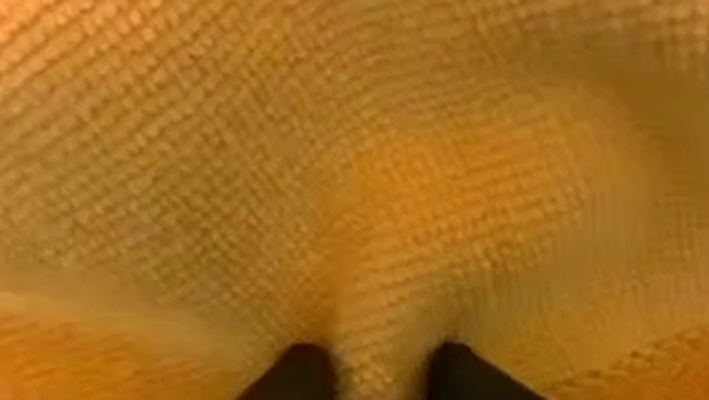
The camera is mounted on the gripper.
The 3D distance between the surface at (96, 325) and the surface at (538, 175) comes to 57 millimetres.
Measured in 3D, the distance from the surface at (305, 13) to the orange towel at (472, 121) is 24 millimetres.
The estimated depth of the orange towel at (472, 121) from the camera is 94 millimetres.
